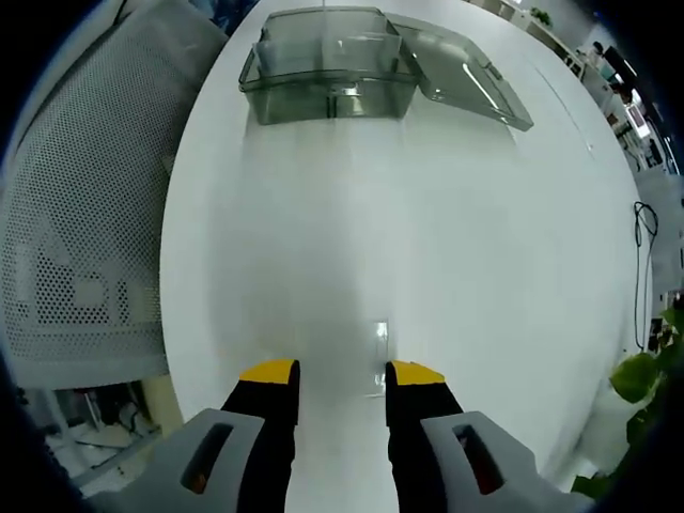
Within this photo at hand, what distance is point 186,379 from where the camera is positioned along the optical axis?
0.372 feet

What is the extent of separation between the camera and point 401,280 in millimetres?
127

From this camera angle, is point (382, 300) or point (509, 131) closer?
point (382, 300)

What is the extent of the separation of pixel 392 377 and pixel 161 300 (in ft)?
0.507

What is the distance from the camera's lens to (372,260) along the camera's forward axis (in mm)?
128

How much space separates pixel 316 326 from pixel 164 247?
0.124 meters

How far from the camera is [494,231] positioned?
0.132 m

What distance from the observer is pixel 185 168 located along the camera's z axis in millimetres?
135

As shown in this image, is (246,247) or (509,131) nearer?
(246,247)

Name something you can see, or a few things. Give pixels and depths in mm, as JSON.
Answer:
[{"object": "divider", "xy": [382, 332], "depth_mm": 122}]

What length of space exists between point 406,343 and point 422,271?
4.3 cm

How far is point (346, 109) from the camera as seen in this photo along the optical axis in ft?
0.428

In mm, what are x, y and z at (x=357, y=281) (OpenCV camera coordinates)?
(8, 11, 126)

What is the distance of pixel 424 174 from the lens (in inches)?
5.39

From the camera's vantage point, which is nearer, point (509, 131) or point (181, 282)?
point (181, 282)

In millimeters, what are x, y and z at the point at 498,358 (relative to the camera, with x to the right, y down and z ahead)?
(109, 68, 120)

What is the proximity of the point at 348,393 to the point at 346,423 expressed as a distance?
0.074 feet

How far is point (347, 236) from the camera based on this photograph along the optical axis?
0.130m
